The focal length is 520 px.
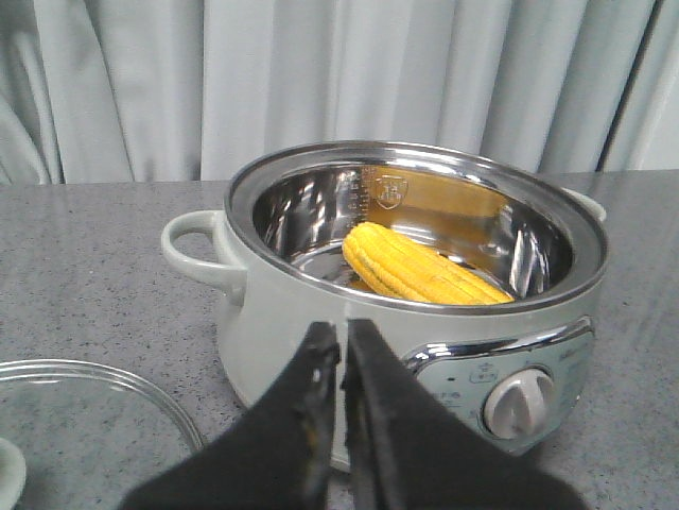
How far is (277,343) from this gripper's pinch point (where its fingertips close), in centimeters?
16.7

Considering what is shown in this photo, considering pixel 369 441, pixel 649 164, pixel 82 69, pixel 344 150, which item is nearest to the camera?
pixel 369 441

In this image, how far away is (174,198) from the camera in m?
0.645

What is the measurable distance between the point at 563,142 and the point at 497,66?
0.650 feet

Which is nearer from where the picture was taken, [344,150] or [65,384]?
[65,384]

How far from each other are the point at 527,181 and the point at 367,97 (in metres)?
0.329

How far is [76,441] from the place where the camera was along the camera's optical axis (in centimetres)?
32.9

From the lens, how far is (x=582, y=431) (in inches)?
14.67

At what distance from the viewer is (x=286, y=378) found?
0.280ft

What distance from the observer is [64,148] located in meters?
0.628

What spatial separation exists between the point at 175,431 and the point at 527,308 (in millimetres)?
234

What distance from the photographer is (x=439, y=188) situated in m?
0.435

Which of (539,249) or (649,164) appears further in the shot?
(649,164)

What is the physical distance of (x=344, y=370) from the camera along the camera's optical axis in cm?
10.8

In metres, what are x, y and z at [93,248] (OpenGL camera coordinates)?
(-0.248, -0.014, -0.530)

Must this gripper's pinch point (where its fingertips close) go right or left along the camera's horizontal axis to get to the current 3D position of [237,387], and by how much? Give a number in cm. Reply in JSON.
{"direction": "left", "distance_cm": 6.2}

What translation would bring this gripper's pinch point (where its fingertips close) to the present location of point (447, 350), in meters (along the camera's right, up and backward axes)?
(0.051, -0.022, -0.131)

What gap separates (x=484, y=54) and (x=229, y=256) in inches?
21.00

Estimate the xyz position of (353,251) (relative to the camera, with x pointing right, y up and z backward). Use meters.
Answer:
(0.011, -0.013, -0.402)

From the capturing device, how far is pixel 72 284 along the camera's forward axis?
18.63 inches

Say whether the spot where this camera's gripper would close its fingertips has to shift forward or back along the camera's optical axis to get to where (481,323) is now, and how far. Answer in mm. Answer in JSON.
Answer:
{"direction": "forward", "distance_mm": 133}

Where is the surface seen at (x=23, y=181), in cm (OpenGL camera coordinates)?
(-38.5, 6.4, -64.3)

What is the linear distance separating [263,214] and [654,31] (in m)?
0.687

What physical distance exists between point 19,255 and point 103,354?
18.3cm

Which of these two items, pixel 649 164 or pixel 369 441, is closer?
pixel 369 441

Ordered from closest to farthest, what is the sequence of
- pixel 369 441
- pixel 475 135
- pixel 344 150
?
1. pixel 369 441
2. pixel 344 150
3. pixel 475 135

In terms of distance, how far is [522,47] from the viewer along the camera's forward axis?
29.09 inches
